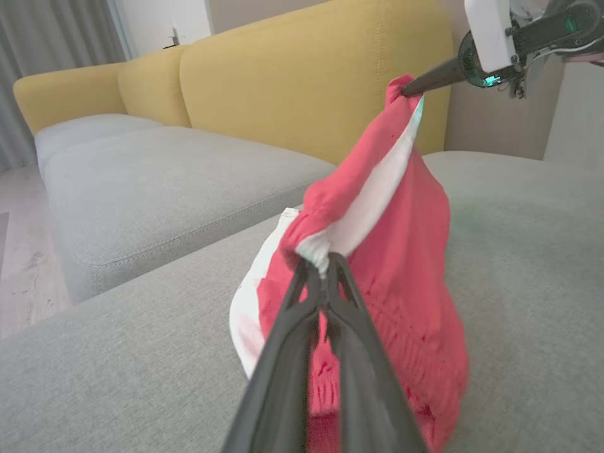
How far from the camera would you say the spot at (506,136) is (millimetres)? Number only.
743
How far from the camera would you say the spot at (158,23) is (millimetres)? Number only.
2087
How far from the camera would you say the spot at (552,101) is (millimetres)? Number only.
792
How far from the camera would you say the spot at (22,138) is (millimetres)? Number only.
2685
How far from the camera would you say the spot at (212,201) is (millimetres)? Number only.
563
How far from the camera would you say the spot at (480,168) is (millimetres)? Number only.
487
